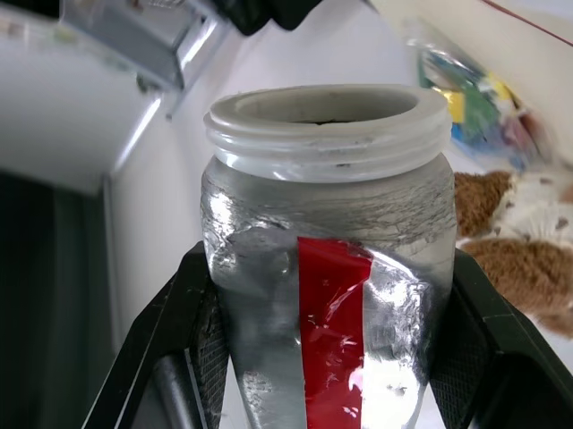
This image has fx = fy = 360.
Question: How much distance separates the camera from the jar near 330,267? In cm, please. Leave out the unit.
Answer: 5.8

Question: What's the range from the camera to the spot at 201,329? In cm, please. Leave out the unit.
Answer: 6.2

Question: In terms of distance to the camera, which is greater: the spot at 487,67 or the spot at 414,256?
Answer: spot at 487,67

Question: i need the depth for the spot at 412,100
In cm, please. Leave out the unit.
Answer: 7.0

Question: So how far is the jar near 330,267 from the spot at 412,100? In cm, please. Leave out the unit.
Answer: 3.8

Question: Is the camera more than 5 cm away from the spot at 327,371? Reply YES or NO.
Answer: YES

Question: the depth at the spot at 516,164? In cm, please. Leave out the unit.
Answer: 33.3

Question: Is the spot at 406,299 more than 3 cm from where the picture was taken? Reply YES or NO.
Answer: YES

